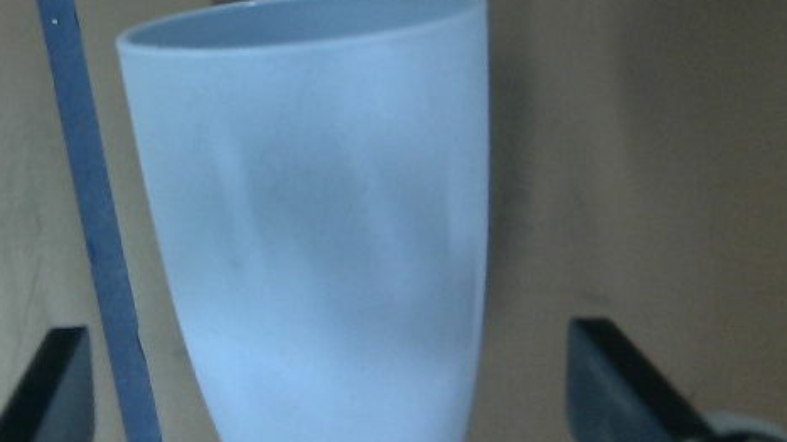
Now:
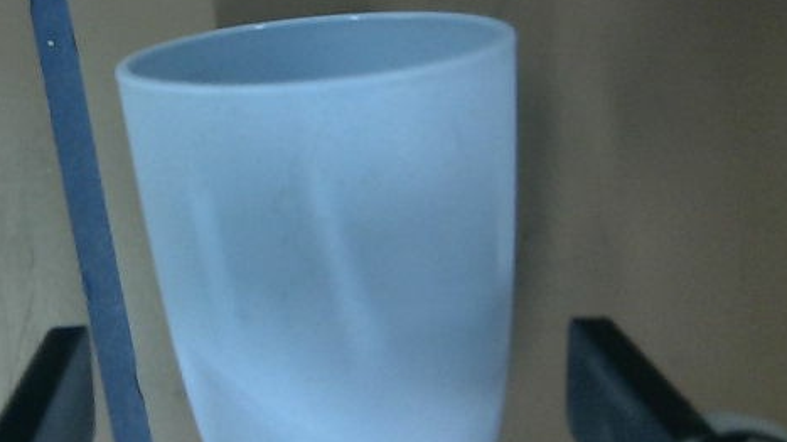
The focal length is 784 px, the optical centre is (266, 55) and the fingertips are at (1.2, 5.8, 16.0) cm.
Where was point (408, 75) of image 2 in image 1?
[386, 37]
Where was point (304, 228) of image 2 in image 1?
[290, 181]
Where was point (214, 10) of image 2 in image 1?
out of view
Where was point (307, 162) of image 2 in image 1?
[293, 120]
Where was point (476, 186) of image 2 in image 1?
[450, 143]
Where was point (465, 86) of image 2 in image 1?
[440, 49]
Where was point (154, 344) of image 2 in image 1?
[155, 306]
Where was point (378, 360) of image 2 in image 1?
[364, 317]
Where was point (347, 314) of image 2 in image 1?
[334, 271]
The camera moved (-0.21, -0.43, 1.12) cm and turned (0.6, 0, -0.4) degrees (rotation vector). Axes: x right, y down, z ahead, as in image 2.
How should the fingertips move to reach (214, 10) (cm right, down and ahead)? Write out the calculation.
In image 1: out of view, so can't triangulate
Depth: about 20.0 cm
Right of the camera = (x - centre x) * depth / focal length = (214 - 266) * 20.0 / 784 = -1.3 cm
Down from the camera = (y - centre y) * depth / focal length = (10 - 55) * 20.0 / 784 = -1.1 cm
Offset = (right, down, depth) - fingertips = (-1.3, -1.1, 20.0) - (1.2, 5.8, 16.0) = (-2.5, -6.9, 4.0) cm
If I closed now, would that point be between the fingertips? no
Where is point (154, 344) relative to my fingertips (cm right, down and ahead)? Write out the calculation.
In image 1: (155, 306)
Lens distortion: small
Corrected for the turn = (155, 306) rotated by (-0.6, 0, 0.4) degrees = (153, 314)
Shift in y = 314 - 344 = -30 px
Pixels from centre = 314 - 55 = 259 px
Depth = (focal length * move down - pixels from centre * move ahead) / shift = (784 * (-0.43) - 259 * 1.12) / (-30) = (-337.12 - 290.08) / (-30) = -627.2 / (-30) = 20.9 cm
Right of the camera = (x - centre x) * depth / focal length = (154 - 266) * 20.9 / 784 = -3.0 cm
Down from the camera = (y - centre y) * depth / focal length = (344 - 55) * 20.9 / 784 = 7.7 cm
Offset = (right, down, depth) - fingertips = (-3.0, 7.7, 20.9) - (1.2, 5.8, 16.0) = (-4.2, 1.9, 4.9) cm
If I closed now, would that point be between the fingertips? no
